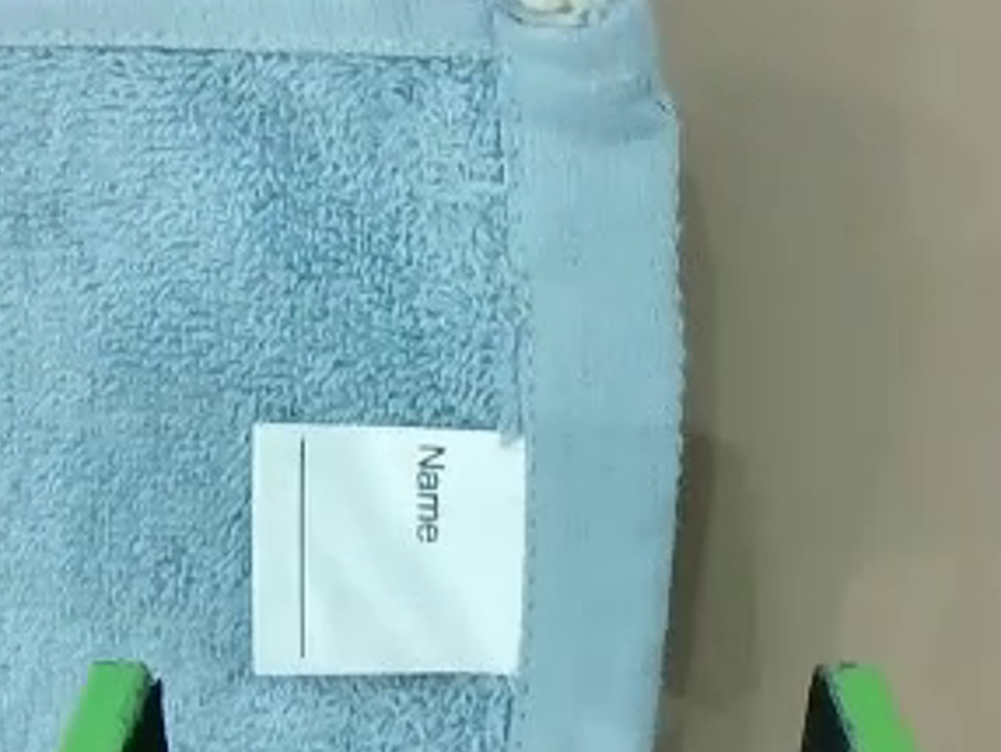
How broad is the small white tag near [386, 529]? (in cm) About 3.4 cm.
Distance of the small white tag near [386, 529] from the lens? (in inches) About 6.1 in.
